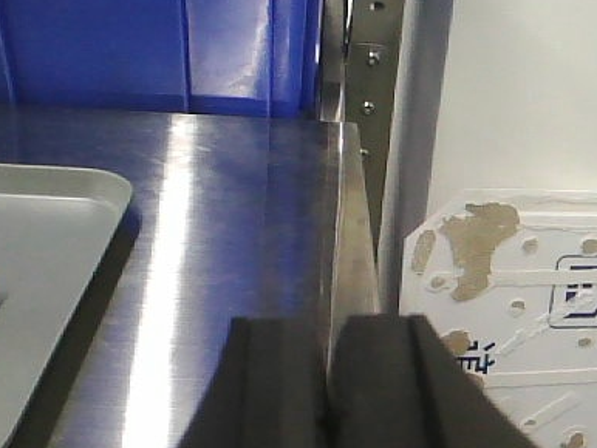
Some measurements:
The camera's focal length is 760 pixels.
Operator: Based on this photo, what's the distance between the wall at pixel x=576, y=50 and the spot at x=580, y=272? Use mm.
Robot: 260
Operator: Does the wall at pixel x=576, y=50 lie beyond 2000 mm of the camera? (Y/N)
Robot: N
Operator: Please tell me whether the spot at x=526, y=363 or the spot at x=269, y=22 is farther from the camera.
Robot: spot at x=526, y=363
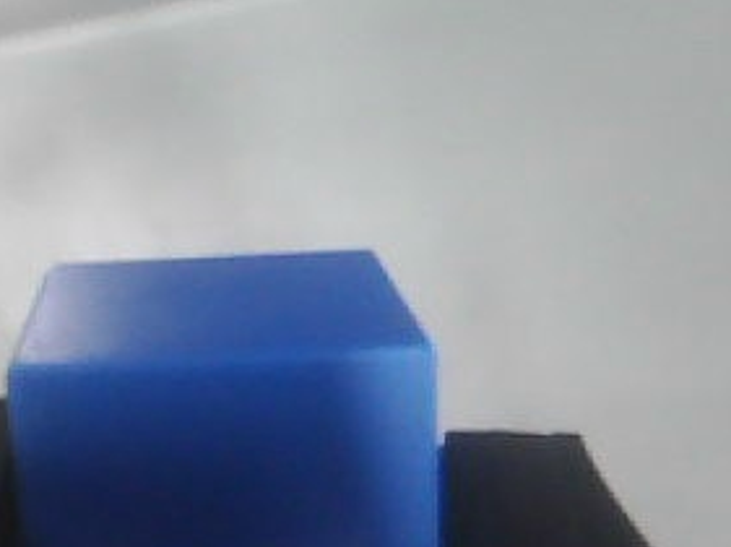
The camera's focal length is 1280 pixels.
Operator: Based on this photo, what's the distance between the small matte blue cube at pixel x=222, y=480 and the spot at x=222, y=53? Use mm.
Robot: 167
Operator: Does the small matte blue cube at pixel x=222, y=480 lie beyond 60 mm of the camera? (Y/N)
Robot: Y
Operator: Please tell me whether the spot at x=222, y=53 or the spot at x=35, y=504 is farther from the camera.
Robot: spot at x=222, y=53
